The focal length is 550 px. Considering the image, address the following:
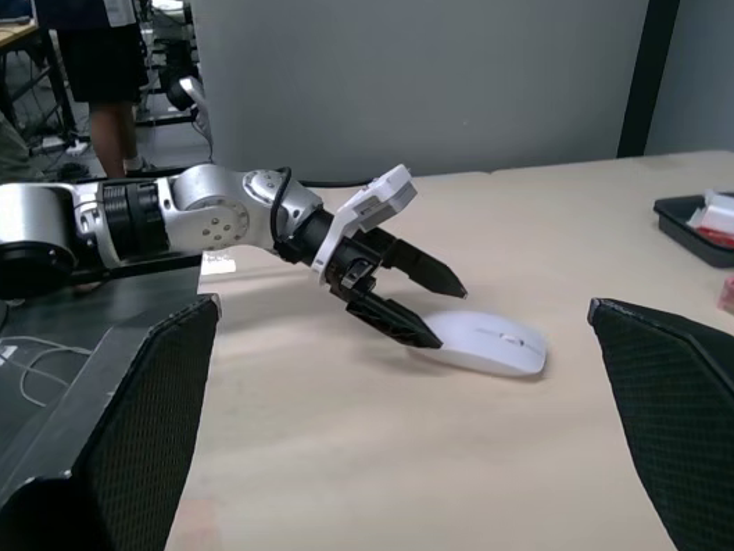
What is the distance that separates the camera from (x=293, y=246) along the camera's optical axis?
431 mm

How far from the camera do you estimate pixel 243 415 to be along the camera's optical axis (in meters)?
0.374

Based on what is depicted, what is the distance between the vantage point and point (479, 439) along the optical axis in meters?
0.359

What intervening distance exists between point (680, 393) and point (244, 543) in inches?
10.86

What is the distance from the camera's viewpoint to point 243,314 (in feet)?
1.544

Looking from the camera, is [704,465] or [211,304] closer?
[704,465]

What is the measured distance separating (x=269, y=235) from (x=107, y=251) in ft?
0.397

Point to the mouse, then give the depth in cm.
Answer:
(489,346), 41.8 cm

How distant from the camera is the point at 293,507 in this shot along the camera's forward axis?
31.5 cm

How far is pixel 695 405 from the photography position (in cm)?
7.3

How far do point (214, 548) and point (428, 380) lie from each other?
0.186 metres

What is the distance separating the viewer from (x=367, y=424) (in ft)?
1.224

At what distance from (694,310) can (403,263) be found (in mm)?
257

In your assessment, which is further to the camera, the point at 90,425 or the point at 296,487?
the point at 296,487

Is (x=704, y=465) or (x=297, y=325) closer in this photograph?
(x=704, y=465)

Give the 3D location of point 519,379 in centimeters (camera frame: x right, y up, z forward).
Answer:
(11.3, -7.7, 40.4)

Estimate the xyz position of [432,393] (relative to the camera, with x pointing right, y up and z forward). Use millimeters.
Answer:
(48, -86, 397)

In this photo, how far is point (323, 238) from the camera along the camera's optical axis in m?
0.420
